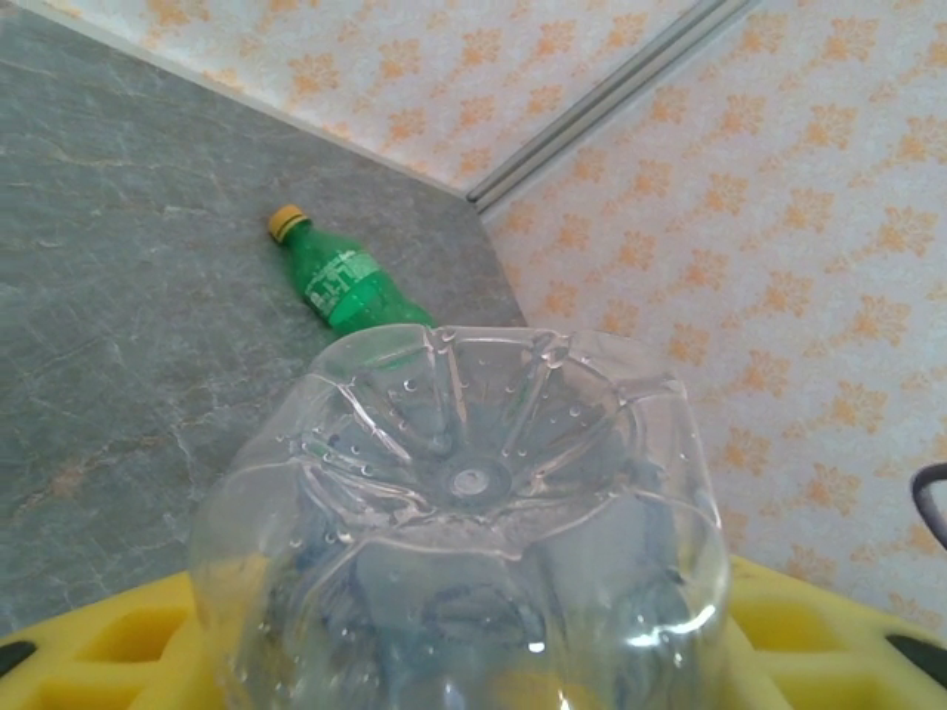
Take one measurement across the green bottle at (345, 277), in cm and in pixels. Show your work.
Actual size ≈ 6.1 cm
Endpoints: (314, 311), (368, 254)
Size in pixels = √((368 - 314)² + (311 - 254)²) = 79 px
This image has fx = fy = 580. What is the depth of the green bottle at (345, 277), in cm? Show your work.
Distance from the camera = focal length · actual size / size in pixels = 580 · 6.1 / 79 = 44.8 cm
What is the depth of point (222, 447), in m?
0.354
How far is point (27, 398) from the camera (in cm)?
28.5
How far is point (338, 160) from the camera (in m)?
0.614
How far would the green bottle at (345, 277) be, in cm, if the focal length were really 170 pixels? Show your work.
Distance from the camera = focal length · actual size / size in pixels = 170 · 6.1 / 79 = 13.1 cm
